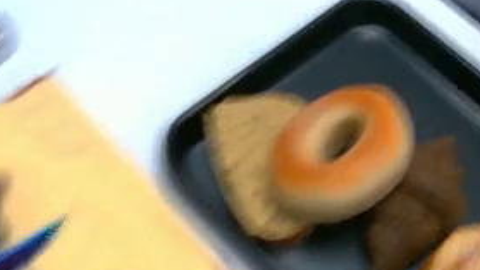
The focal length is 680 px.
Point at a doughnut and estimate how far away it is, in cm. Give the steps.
Position in the image: (341, 157)
Opposite edges: (274, 188), (410, 120)
Size in the image = sqrt((410 - 274)**2 + (188 - 120)**2) = 152 px
Physical size ~ 9.6 cm
Distance from the camera = focal length * physical size / size in the image = 680 * 9.6 / 152 = 42.9 cm
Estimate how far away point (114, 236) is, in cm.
45.8
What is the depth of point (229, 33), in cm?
54.1
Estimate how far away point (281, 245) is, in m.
0.463
